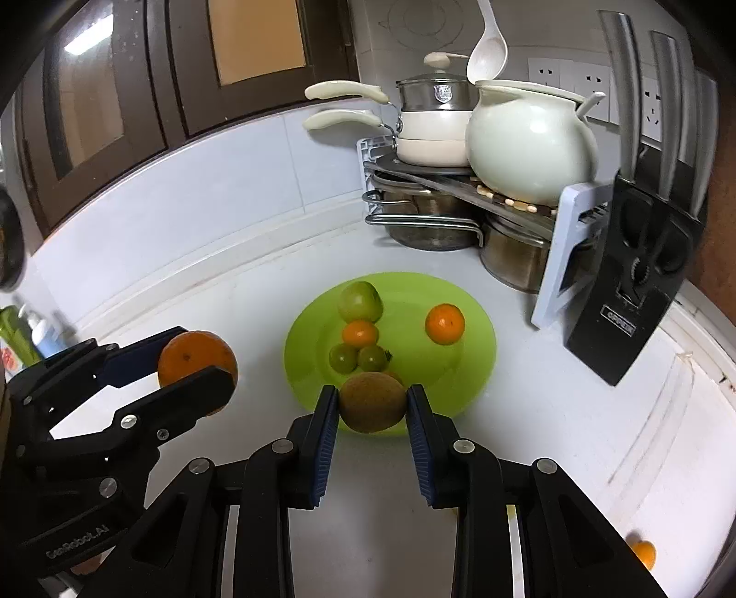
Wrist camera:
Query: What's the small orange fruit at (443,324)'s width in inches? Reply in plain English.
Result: The small orange fruit at (443,324): about 1.6 inches.
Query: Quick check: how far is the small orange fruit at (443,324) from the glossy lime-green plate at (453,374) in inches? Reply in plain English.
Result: approx 2.0 inches
